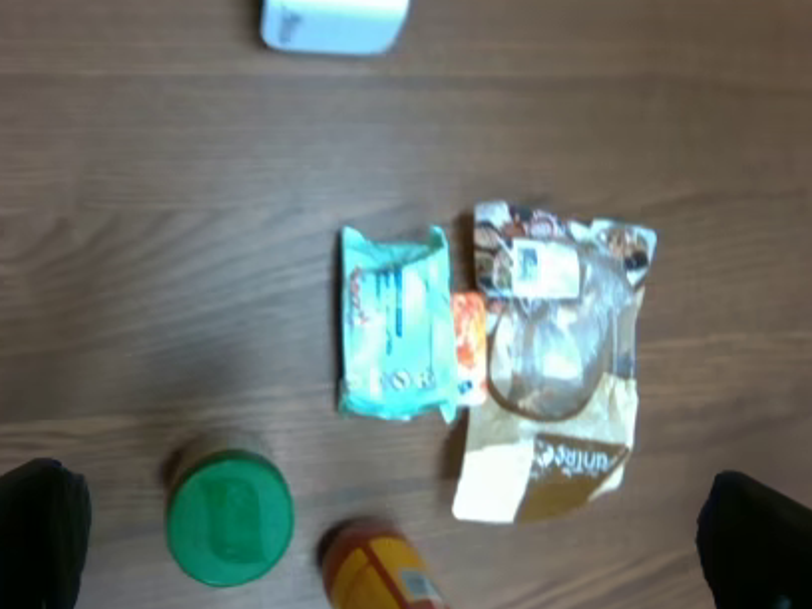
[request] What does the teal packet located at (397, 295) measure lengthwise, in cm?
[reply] Around 11.5 cm
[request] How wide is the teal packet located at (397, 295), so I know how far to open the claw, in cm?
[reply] Around 7.1 cm
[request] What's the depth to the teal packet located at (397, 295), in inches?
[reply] Around 16.4 in
